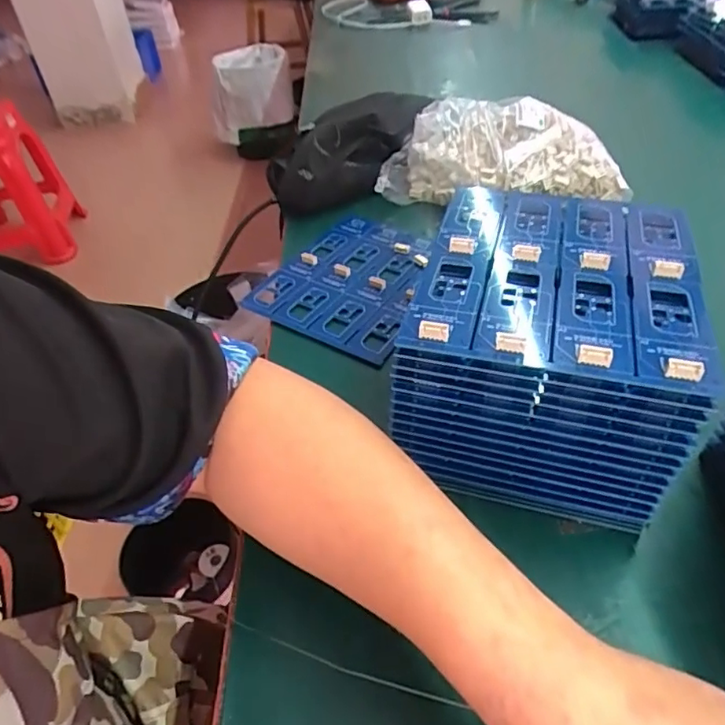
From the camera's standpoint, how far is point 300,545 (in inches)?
11.56

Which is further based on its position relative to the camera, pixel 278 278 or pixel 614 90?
pixel 614 90

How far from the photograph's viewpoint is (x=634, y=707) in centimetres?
19.4

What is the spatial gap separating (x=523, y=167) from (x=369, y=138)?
0.205 metres

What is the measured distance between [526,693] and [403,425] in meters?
0.173

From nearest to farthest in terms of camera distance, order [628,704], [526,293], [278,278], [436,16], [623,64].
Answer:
[628,704] < [526,293] < [278,278] < [623,64] < [436,16]

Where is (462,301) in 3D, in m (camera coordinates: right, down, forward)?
(0.059, -0.036, 0.332)

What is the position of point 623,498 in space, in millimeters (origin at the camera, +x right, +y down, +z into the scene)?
(153, 80, 333)

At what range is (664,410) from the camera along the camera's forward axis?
11.32 inches

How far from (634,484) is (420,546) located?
155 millimetres

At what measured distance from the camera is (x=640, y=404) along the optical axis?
0.290 m

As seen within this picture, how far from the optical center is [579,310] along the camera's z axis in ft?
1.068

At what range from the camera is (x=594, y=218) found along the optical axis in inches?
15.38

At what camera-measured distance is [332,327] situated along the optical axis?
0.522 m

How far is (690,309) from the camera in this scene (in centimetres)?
31.5

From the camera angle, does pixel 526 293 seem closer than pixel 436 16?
Yes

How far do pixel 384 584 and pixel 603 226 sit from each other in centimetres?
27.9

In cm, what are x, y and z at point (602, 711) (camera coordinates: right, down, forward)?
(8.2, 11.9, 19.4)

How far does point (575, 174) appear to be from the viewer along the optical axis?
1.914ft

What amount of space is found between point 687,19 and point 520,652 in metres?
1.056

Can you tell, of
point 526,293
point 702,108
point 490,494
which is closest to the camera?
point 526,293

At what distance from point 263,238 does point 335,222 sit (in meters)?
0.621

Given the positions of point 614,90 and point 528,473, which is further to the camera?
point 614,90
